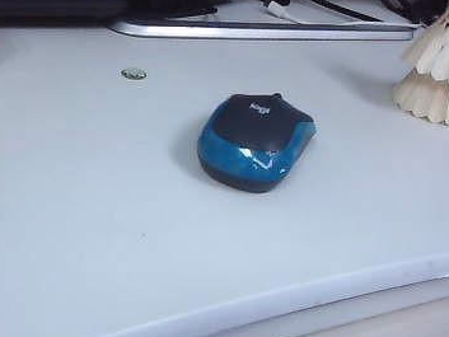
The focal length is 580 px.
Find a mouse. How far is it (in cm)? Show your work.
Pixel: (255, 135)
Edge pixels: (212, 113), (291, 166)
Apparent size = √((291 - 212)² + (166 - 113)²) = 95 px
True size ≈ 5.4 cm
Depth = focal length × true size / apparent size = 580 × 5.4 / 95 = 33.0 cm
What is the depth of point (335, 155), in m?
0.371
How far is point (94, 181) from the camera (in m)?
0.305
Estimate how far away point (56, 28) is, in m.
0.465
